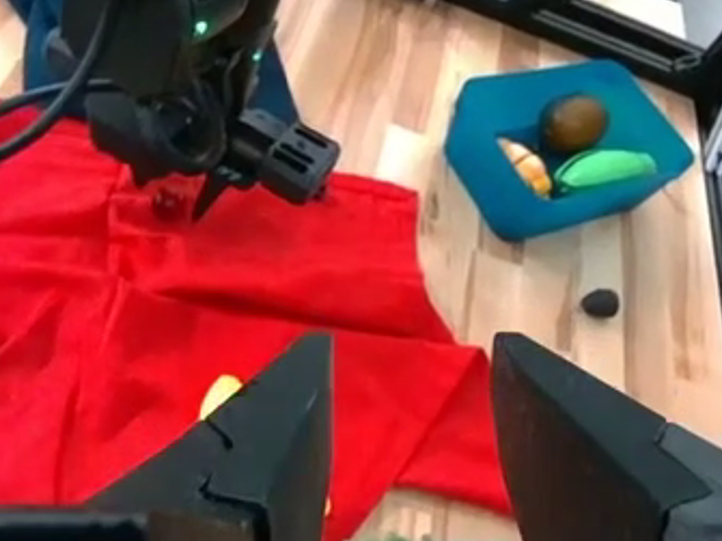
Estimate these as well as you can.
How far is the red cloth @ (37, 315) laterally from where the fingertips are? (Unit: centimeters)
Answer:
About 20.1 cm to the left, I think.
Quick check: fingertips to the red cloth @ (37, 315), along the approach axis, how far? (Unit: centimeters)
Answer:
Around 27.5 cm to go.
